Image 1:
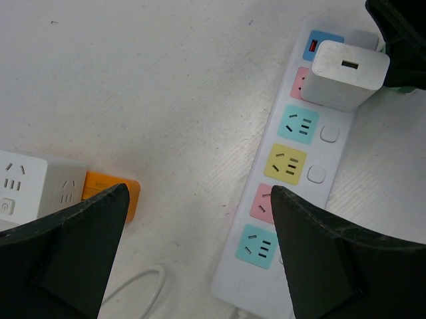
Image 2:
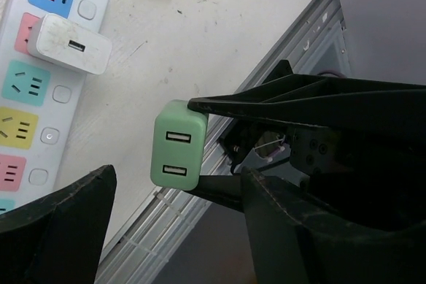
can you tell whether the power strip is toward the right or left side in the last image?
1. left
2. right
1
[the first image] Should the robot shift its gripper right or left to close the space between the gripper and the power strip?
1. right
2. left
1
